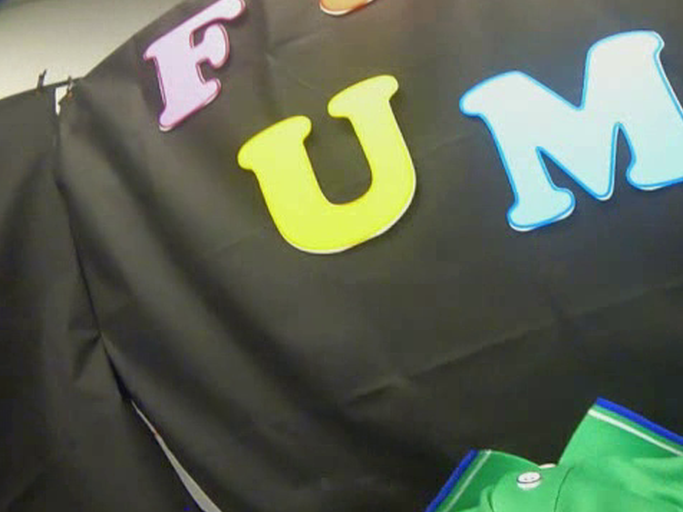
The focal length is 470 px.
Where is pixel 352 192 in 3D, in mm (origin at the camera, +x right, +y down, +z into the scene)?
(13, -127, 840)

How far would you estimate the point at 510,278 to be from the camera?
72.3 cm

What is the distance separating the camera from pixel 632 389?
630mm

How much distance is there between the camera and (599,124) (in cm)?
63.2

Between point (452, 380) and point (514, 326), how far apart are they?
15.4 cm

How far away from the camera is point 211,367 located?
36.04 inches

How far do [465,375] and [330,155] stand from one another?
511mm

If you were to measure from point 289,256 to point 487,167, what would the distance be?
1.284ft

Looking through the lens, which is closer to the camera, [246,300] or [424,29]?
[424,29]

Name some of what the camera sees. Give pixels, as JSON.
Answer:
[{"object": "small pale button", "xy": [528, 481]}]

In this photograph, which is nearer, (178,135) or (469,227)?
(469,227)

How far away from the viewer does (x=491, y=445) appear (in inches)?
28.96

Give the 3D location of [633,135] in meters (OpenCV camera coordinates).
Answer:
(0.414, -0.238, 0.606)

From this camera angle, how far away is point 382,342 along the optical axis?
2.671ft

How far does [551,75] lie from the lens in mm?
664

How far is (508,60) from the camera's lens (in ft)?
2.292

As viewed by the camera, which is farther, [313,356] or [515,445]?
[313,356]

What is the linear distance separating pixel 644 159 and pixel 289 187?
0.610 m
